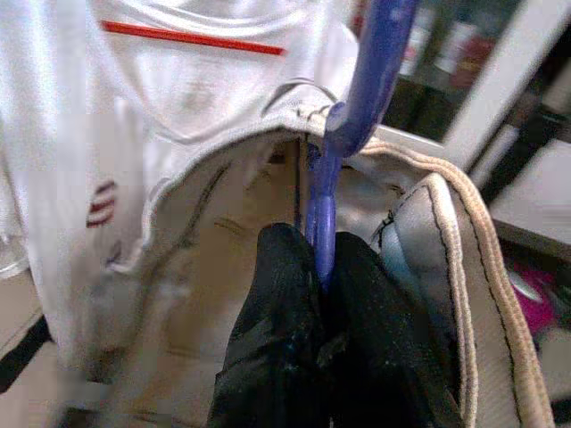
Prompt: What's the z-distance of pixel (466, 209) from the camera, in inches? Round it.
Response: Maybe 4 in.

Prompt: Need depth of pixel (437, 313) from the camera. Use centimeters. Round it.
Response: I'd estimate 9 cm.

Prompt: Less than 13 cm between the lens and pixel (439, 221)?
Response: Yes

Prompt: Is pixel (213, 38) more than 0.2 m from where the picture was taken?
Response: Yes

